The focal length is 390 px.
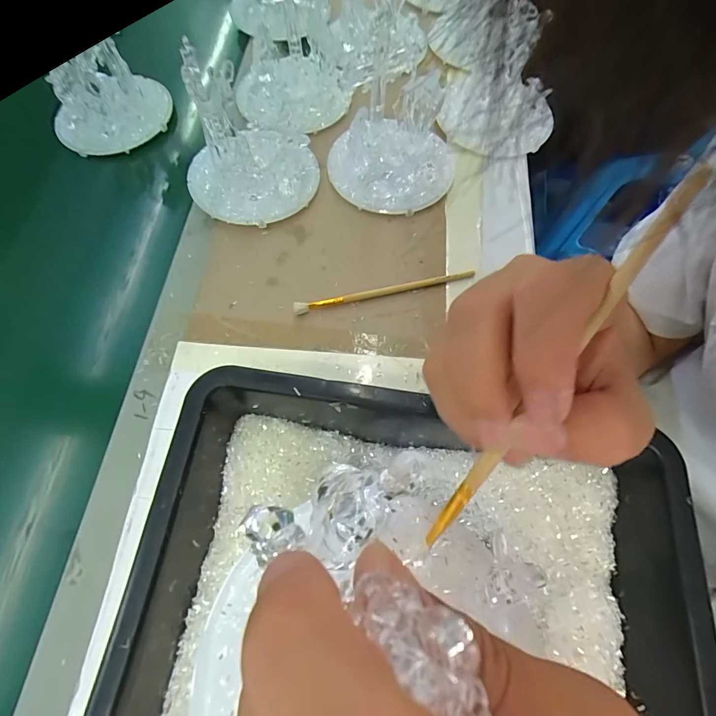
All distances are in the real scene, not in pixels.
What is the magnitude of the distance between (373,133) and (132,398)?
341 mm

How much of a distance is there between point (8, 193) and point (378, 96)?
450 mm

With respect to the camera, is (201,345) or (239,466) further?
(201,345)

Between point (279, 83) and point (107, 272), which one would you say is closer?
point (279, 83)

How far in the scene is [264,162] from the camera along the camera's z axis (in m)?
0.40

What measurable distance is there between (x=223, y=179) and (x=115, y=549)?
1.098 feet

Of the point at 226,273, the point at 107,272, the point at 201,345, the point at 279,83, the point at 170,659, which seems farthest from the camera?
the point at 107,272

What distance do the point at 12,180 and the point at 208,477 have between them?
1.517ft

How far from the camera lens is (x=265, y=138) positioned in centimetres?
41.2

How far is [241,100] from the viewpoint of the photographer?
1.482 feet

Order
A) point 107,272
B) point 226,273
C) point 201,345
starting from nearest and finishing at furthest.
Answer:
point 201,345 → point 226,273 → point 107,272

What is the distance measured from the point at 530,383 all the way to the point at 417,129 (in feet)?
1.19

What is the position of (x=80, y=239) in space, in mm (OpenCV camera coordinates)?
(-379, -161, 538)

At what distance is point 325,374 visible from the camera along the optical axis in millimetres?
328

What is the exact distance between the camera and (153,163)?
18.98 inches

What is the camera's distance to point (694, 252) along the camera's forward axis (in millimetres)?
255

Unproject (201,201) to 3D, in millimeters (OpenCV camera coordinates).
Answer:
(-153, -153, 386)

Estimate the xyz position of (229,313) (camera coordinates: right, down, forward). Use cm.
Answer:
(-11.4, -4.0, 35.1)

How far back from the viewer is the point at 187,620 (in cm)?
22.5

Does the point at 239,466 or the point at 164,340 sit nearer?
the point at 239,466

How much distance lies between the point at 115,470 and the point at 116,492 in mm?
16

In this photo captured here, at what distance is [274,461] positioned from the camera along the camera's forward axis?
0.26 metres

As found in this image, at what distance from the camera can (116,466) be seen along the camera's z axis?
298mm
